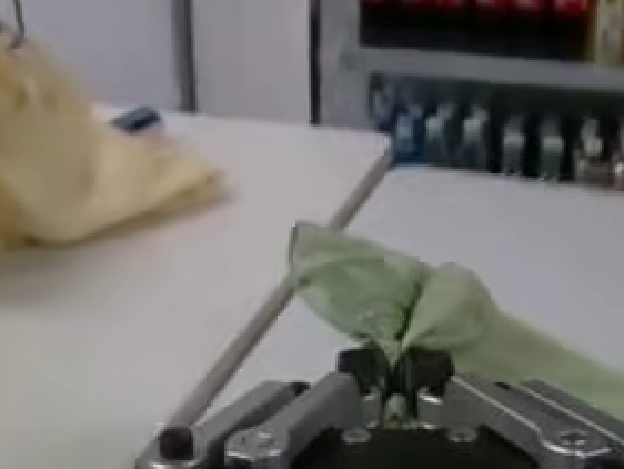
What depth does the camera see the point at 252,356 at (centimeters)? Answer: Its depth is about 38.0 centimeters.
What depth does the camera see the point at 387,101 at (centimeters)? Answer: Its depth is about 158.7 centimeters.
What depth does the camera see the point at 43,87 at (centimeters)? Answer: Its depth is about 52.0 centimeters.
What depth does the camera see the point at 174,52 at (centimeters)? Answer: Its depth is about 223.2 centimeters.
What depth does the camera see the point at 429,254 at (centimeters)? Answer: Its depth is about 48.3 centimeters.
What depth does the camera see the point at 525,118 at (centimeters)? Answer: Its depth is about 146.0 centimeters.
